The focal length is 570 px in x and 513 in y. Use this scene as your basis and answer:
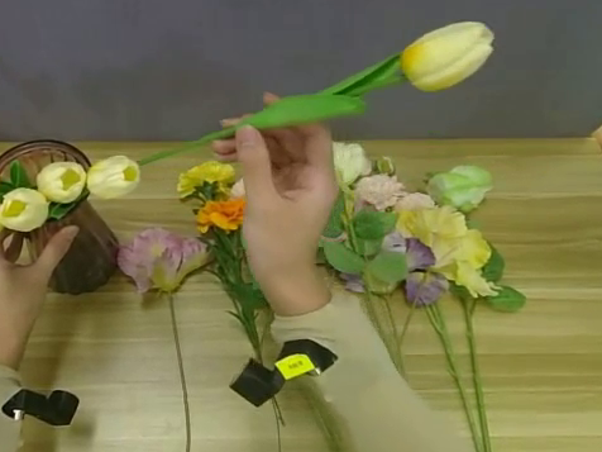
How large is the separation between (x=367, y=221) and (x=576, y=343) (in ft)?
0.879

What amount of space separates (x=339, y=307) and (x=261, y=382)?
0.077 metres

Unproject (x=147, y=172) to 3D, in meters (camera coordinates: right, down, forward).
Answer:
(-0.199, -0.076, 0.721)

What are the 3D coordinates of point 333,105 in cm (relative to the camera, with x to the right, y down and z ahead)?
(1.7, -7.4, 32.2)

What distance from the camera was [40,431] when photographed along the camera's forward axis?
565mm

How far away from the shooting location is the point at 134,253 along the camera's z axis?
0.631 metres

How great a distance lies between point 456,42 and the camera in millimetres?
304

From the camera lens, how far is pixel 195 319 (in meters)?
0.644

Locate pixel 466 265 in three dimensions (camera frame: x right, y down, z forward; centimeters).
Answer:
(18.0, 4.6, 69.7)

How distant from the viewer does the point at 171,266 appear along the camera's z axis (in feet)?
2.081

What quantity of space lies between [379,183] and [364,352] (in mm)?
358

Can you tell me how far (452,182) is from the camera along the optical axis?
0.740 m

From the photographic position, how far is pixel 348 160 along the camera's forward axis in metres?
0.691

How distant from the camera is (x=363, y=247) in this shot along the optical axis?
67.9 cm

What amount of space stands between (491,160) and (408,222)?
8.26 inches

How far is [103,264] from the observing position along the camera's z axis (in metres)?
0.621
